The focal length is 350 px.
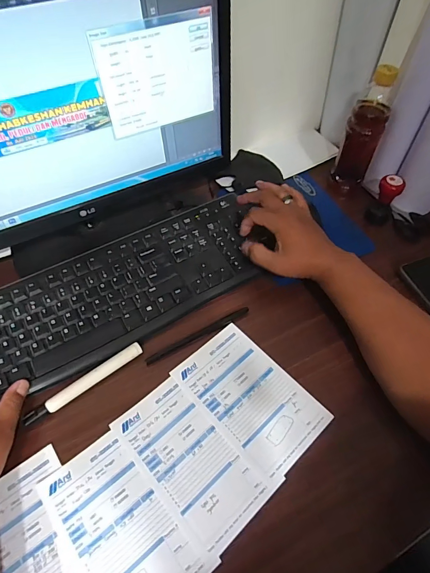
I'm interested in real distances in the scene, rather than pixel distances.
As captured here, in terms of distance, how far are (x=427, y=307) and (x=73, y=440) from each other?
468mm

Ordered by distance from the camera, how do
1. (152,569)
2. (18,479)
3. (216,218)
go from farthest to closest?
(216,218) → (18,479) → (152,569)

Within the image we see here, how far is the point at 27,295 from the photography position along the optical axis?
0.454 meters

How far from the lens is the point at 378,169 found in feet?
1.936

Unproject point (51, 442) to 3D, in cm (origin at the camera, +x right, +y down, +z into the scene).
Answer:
(-17.6, 16.8, 37.8)

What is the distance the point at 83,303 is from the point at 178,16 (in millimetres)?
341

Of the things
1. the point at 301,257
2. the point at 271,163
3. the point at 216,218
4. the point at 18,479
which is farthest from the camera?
the point at 271,163

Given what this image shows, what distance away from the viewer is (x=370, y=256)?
542 mm

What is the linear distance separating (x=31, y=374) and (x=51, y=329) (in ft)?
0.187

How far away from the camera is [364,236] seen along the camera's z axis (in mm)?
551

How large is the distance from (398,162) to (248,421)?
46.3 centimetres

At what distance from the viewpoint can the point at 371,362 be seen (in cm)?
40.1

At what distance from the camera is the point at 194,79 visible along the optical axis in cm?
41.9

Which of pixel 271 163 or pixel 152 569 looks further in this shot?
pixel 271 163

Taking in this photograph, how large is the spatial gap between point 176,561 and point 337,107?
70.3 cm

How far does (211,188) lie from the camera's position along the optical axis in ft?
2.034

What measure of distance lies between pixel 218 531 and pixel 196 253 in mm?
327

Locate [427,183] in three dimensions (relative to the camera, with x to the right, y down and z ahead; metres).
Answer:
(0.332, -0.162, 0.550)

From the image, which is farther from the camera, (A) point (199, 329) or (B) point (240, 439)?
(A) point (199, 329)

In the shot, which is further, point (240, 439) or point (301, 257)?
point (301, 257)

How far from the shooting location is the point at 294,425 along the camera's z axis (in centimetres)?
39.0

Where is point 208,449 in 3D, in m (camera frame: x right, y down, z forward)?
(-0.007, 0.174, 0.376)

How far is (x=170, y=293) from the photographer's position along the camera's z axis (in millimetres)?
465
